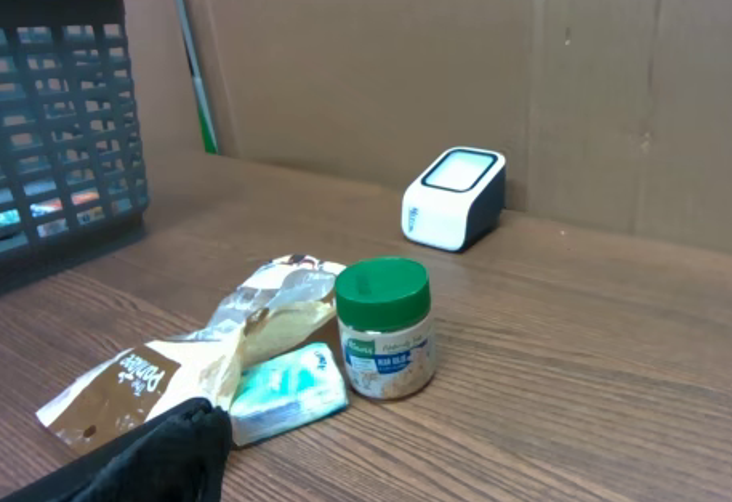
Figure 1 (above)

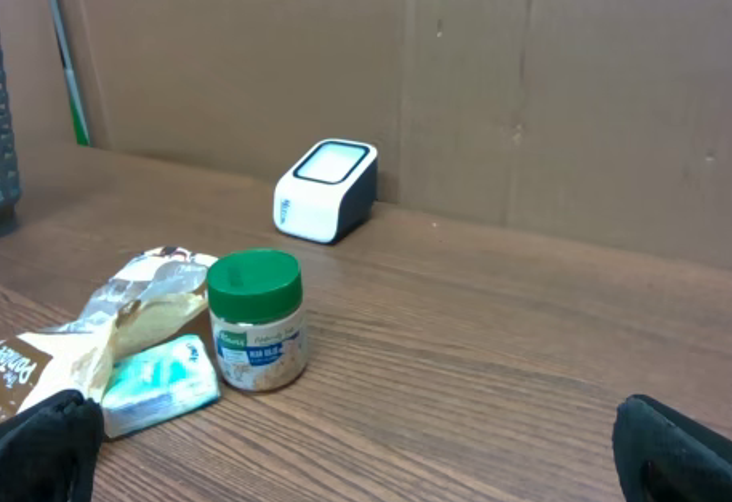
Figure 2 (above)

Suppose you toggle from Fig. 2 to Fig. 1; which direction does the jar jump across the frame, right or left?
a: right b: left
a
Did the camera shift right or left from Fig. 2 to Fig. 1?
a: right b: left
b
